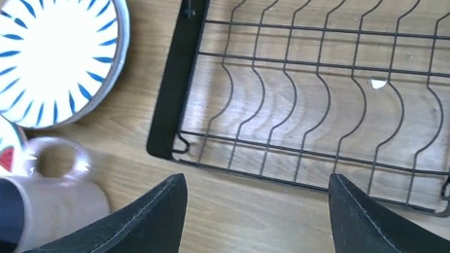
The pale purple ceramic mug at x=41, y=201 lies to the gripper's left.
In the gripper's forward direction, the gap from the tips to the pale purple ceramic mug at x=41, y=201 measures 0.11 m.
